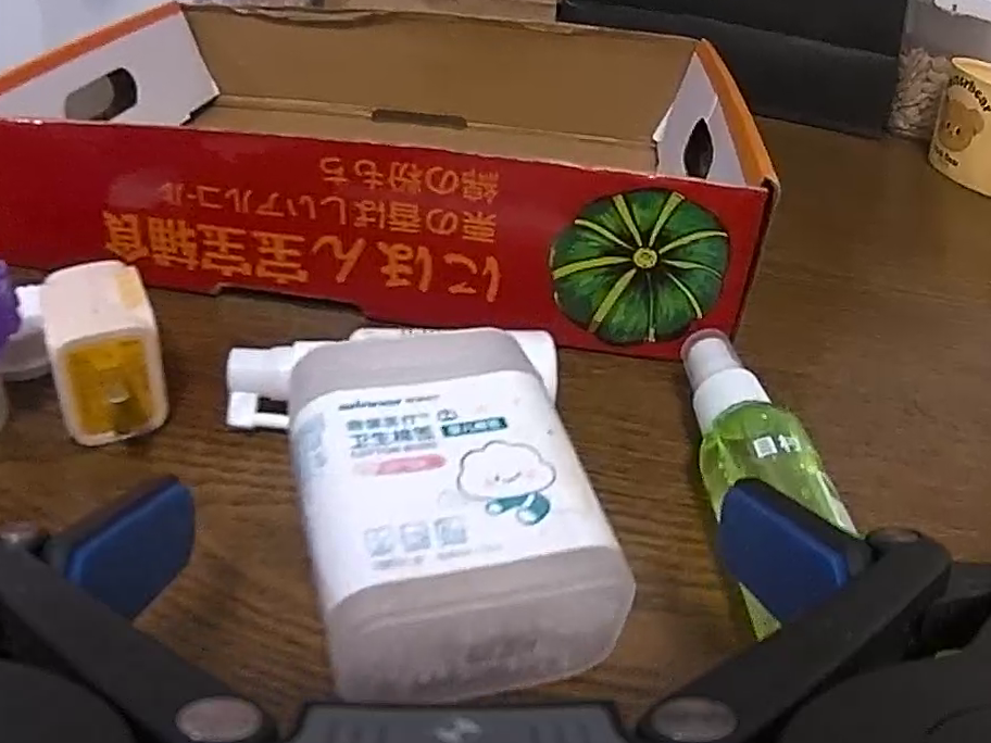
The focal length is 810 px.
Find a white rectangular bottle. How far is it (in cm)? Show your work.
Location: (448, 498)
Opposite edges: (308, 538), (590, 486)
Size in pixels = √((590 - 308)² + (538 - 486)²) = 287 px
Real size ≈ 6.2 cm
Depth = focal length · real size / size in pixels = 810 · 6.2 / 287 = 17.5 cm
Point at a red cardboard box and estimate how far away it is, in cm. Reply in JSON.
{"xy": [350, 237], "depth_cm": 28.3}
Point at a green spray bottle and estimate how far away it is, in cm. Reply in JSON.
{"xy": [757, 443], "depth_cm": 20.4}
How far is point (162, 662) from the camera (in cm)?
6.3
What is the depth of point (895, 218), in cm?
42.6
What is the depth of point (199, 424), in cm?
24.6
